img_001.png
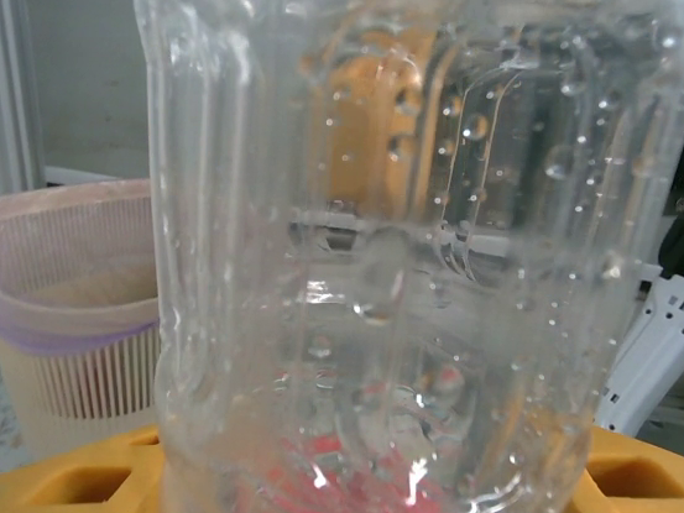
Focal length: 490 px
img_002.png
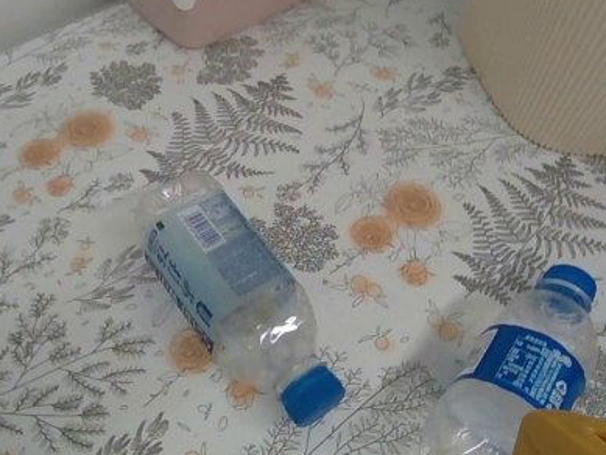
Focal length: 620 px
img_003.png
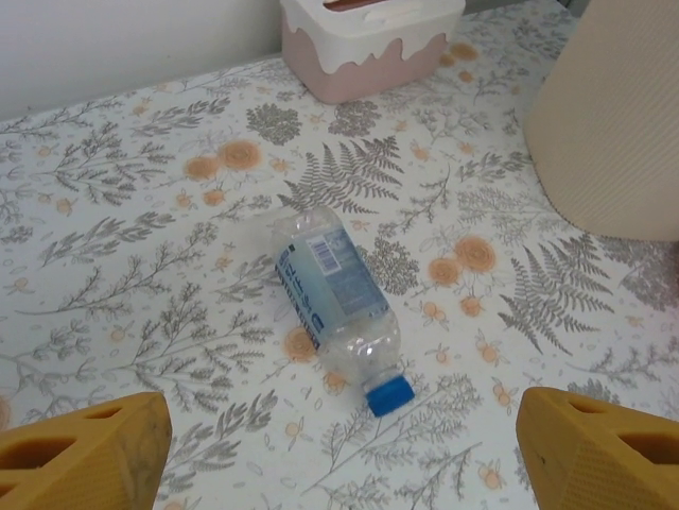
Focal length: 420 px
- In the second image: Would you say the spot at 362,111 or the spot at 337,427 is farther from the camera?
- the spot at 362,111
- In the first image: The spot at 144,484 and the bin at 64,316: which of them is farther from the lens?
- the bin at 64,316
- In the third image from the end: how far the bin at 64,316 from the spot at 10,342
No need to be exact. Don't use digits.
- six centimetres
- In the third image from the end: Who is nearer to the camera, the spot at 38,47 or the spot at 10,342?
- the spot at 10,342
